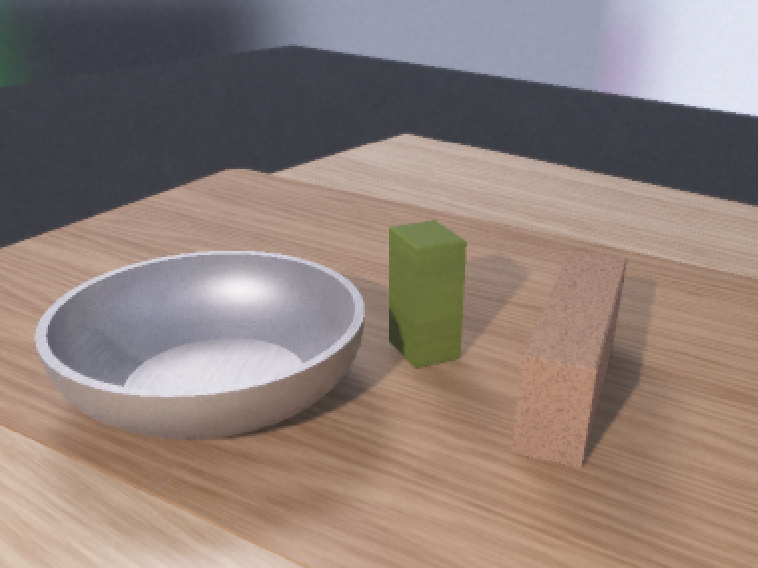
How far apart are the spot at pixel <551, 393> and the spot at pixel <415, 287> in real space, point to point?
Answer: around 7 centimetres
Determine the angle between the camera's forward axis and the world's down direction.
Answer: around 65 deg
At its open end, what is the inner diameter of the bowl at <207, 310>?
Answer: around 10 centimetres
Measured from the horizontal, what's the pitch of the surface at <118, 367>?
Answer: around 34 deg
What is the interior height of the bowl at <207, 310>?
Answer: around 3 centimetres
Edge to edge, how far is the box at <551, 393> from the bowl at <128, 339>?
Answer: around 6 centimetres
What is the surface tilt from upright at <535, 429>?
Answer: around 0 deg
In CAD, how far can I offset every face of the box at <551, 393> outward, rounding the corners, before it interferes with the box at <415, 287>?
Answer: around 3 centimetres
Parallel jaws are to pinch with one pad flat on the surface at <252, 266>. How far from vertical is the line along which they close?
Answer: around 82 deg
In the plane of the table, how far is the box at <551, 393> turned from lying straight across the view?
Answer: around 68 deg
